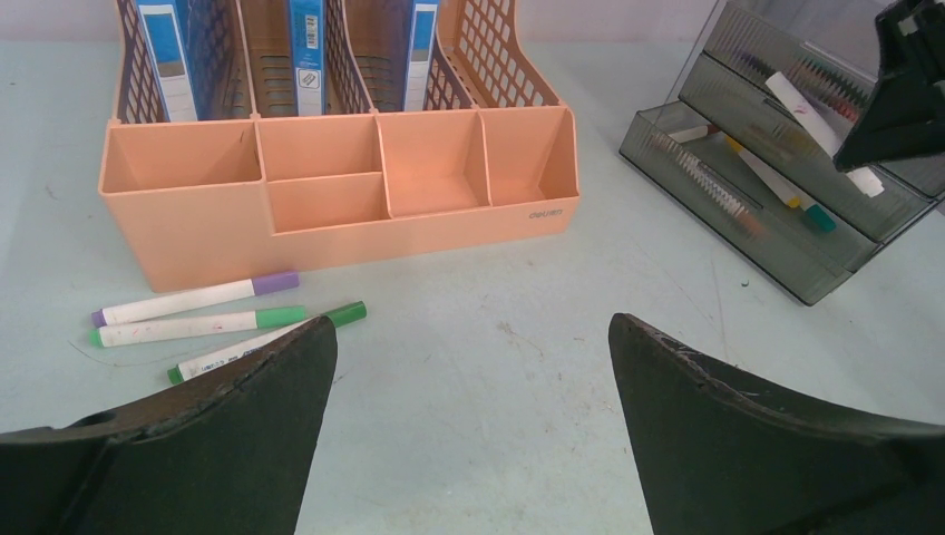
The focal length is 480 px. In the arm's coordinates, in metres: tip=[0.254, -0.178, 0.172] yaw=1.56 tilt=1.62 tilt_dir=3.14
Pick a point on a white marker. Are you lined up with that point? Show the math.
White marker: pixel (864, 178)
Where the gripper would land if lowered vertically: (418, 493)
Gap right in the picture ≈ 0.308 m
Gap up in the picture ≈ 0.201 m
Picture right, in the arm's axes = (cos(yaw), sin(yaw)) = (cos(1.56), sin(1.56)) = (0.011, 1.000)
Picture up, in the arm's axes = (-sin(yaw), cos(yaw)) = (-1.000, 0.011)
Move = gap right * picture right + gap up * picture up = 0.308 * (0.011, 1.000) + 0.201 * (-1.000, 0.011) = (-0.198, 0.310) m
Target = tip + move = (0.254, -0.178) + (-0.198, 0.310) = (0.056, 0.132) m
Length of the move = sqrt((-0.198)^2 + 0.310^2) = 0.368 m
Lined up (within 0.02 m)? 0.368 >= 0.02, so no
